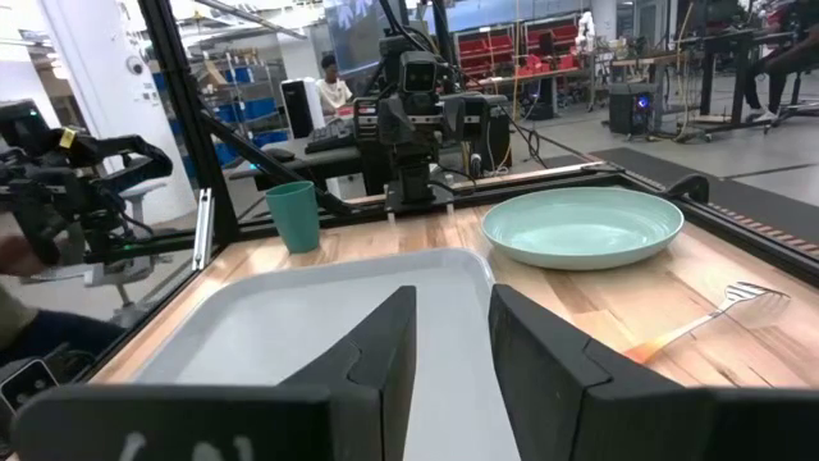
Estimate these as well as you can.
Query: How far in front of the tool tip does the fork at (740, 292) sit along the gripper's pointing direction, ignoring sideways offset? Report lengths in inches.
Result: 10.4 in
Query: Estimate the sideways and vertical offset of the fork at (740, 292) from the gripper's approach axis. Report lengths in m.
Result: right: 0.313 m and down: 0.143 m
